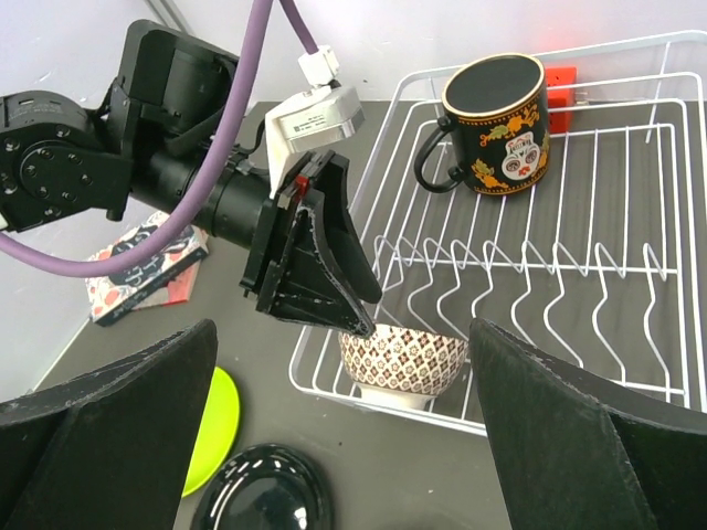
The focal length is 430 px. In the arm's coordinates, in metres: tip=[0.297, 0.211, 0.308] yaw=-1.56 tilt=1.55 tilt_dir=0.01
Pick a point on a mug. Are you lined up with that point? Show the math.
Mug: pixel (495, 122)
Where the gripper would land if lowered straight down: (471, 495)
Offset right in the image ≈ 0.097 m
Offset up in the image ≈ 0.297 m
Image right, in the arm's axes = (cos(yaw), sin(yaw)) = (cos(-1.56), sin(-1.56)) = (0.011, -1.000)
Image up, in the arm's axes = (-sin(yaw), cos(yaw)) = (1.000, 0.011)
Move = offset right × image right + offset up × image up = 0.097 × (0.011, -1.000) + 0.297 × (1.000, 0.011) = (0.298, -0.094) m
Target = tip + move = (0.297, 0.211) + (0.298, -0.094) = (0.595, 0.117) m
Length of the move = √(0.298² + (-0.094)²) = 0.312 m
Lined up (within 0.02 m)? 0.312 ≥ 0.02, so no
